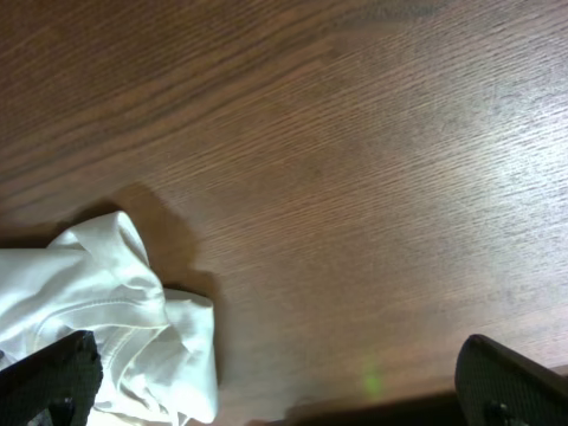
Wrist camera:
Estimate how far from the lens the surface at (236, 320) is. [inches]

11.6 inches

Estimate how far from the lens the surface at (401, 264) is. [inches]

10.0 inches

Estimate how far from the lens the surface at (69, 161) is. [inches]

8.7 inches

Estimate how far from the lens the surface at (193, 231) is. [inches]

9.7 inches

Estimate how far from the lens the surface at (232, 75) is. [inches]

7.4 inches

Estimate how far from the lens the surface at (43, 204) is. [inches]

9.5 inches

Tell me how far into the scene the surface at (289, 56) sits, measured from the camera. [inches]

7.2 inches

